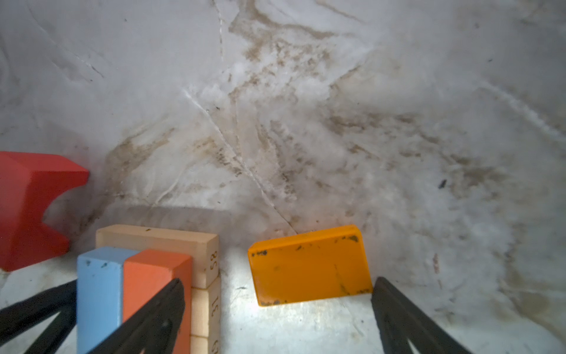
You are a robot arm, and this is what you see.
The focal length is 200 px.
**Question:** Is the gripper pointing at the yellow-orange block located at (308, 263) tightly enough, meaning within 7 mm?
**Answer:** Nope

**Question:** Are the jaws nearer the orange-red block located at (149, 282) or the light blue block located at (98, 291)?
**Answer:** The orange-red block

**Question:** Forward distance along the gripper's axis, fingertips to the yellow-orange block located at (308, 263) in mm? Roughly is fine.
**Answer:** 8 mm

